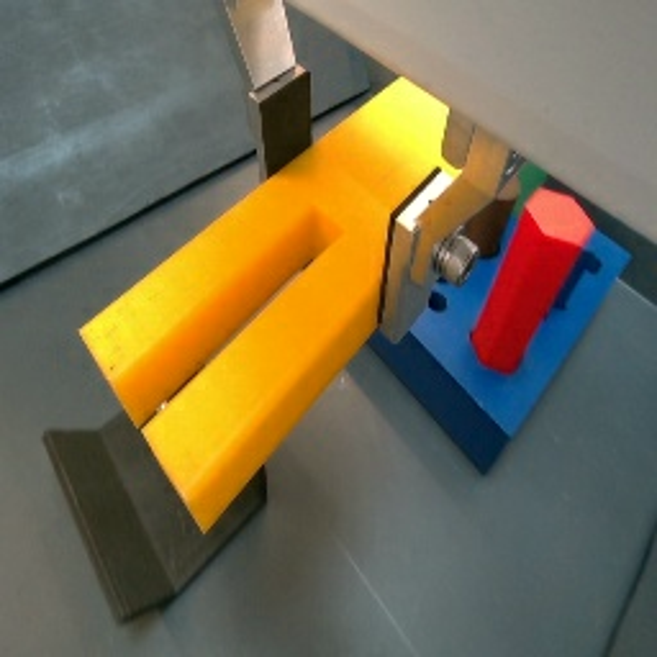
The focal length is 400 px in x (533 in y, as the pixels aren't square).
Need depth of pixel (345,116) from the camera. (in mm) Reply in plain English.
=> The distance between the lens and pixel (345,116) is 578 mm.
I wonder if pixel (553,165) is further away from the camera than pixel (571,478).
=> No
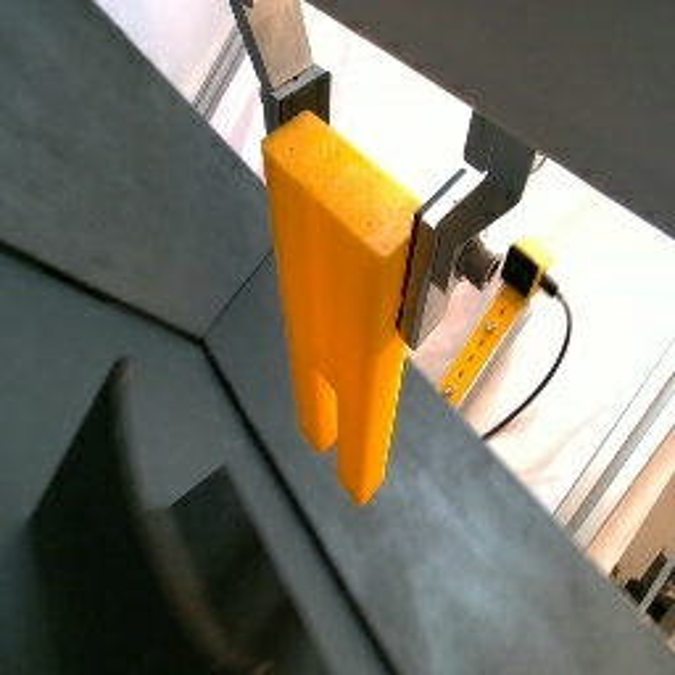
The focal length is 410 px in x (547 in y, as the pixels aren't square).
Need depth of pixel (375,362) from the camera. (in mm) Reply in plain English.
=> The distance between the lens and pixel (375,362) is 144 mm.
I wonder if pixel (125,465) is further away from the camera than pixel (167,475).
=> No
